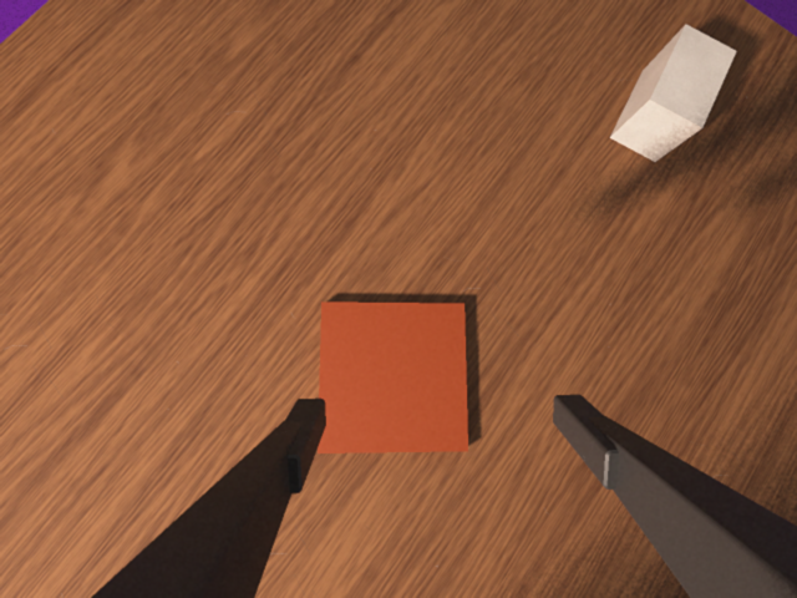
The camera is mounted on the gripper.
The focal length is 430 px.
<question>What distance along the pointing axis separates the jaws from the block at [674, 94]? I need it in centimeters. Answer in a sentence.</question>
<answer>Only counting the approach direction, the block at [674, 94] is forward of the fingertip plane by 13 centimeters.</answer>
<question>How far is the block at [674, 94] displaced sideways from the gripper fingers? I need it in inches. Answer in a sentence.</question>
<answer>The sideways correction needed to align the end effector with the block at [674, 94] is 5 inches to the right.</answer>
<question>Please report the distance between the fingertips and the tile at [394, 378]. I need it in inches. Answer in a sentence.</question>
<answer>From the end effector fingertips to the tile at [394, 378] it is 4 inches.</answer>
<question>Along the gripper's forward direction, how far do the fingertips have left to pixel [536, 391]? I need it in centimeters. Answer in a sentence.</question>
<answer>The gripper's remaining advance to be level with pixel [536, 391] is 11 centimeters.</answer>
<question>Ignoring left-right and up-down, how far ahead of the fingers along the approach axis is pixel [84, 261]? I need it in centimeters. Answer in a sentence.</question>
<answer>Moving straight along its axis, the tool tip reaches the level of pixel [84, 261] after 11 centimeters.</answer>
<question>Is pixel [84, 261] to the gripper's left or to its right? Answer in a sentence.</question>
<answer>With the gripper as reference, pixel [84, 261] sits to the left.</answer>
